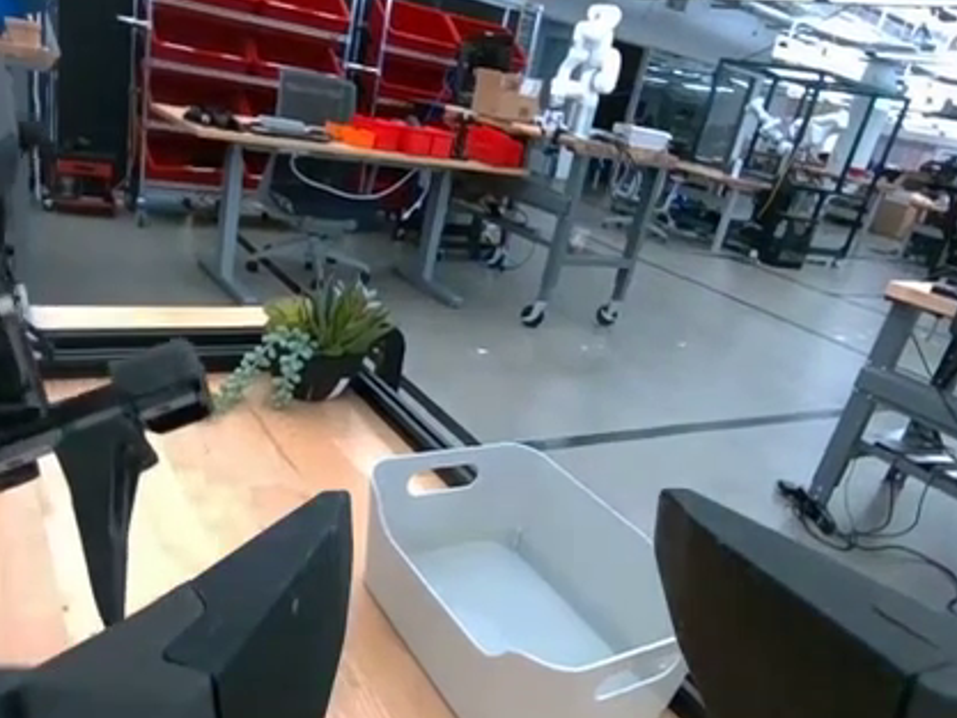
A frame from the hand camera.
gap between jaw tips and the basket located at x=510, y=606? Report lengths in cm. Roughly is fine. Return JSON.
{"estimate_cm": 40}
